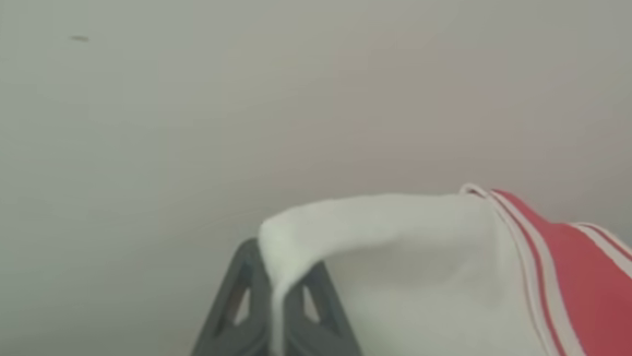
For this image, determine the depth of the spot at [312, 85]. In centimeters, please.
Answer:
38 centimeters.
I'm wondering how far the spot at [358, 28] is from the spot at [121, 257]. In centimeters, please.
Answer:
25 centimeters.
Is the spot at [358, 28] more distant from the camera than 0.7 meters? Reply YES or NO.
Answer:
NO.
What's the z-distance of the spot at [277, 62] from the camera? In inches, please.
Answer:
15 inches.
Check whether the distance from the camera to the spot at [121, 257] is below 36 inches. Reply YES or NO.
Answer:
YES.
